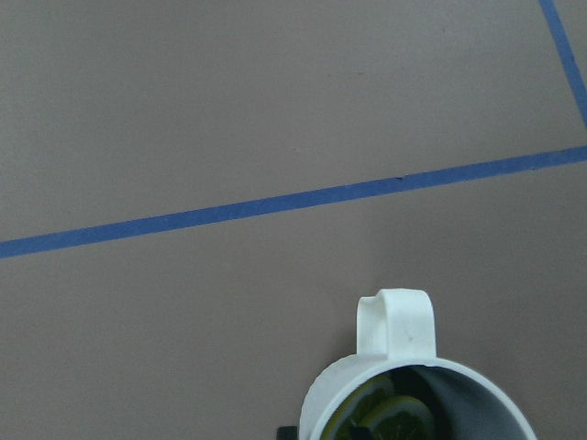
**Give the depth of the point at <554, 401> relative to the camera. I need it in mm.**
The point at <554, 401> lies at roughly 237 millimeters from the camera.

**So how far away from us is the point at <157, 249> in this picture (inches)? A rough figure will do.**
The z-distance from the camera to the point at <157, 249> is 10 inches.

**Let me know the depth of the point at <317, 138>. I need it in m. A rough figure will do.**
Looking through the camera, the point at <317, 138> is about 0.27 meters away.

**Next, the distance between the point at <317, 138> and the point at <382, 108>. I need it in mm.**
The segment joining the point at <317, 138> and the point at <382, 108> has a length of 48 millimeters.

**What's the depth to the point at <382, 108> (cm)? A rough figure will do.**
The point at <382, 108> is at a depth of 28 centimeters.

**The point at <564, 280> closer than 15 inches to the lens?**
yes

